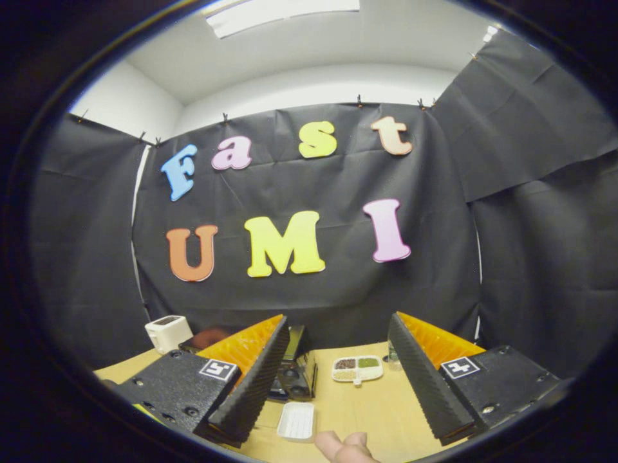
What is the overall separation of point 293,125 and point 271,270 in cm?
84.8

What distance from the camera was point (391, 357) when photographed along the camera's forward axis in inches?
19.29

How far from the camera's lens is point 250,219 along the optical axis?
3.104 ft

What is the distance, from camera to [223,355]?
8.3cm

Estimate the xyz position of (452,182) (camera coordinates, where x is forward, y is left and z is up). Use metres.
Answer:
(0.807, -0.685, 0.279)

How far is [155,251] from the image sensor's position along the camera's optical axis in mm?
970

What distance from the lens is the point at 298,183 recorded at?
945 millimetres

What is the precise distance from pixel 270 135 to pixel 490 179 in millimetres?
1085

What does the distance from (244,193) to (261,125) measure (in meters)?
0.47

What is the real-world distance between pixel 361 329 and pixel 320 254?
424 millimetres

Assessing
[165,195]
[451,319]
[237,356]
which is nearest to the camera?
[237,356]

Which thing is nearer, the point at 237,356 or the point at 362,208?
the point at 237,356

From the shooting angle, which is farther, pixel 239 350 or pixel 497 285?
pixel 497 285

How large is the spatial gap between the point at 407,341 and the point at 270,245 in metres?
0.85

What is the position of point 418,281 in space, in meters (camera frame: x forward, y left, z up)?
(0.795, -0.476, -0.249)

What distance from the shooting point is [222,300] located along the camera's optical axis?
0.89 m

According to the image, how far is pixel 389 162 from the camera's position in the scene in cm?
89.4

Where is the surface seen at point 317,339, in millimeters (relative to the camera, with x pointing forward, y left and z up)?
(819, -24, -552)

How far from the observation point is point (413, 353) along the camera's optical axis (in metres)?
0.08

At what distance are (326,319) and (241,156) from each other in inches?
38.67

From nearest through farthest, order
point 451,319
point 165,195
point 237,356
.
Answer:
1. point 237,356
2. point 451,319
3. point 165,195

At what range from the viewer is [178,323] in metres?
0.72

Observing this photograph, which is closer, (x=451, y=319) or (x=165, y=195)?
(x=451, y=319)
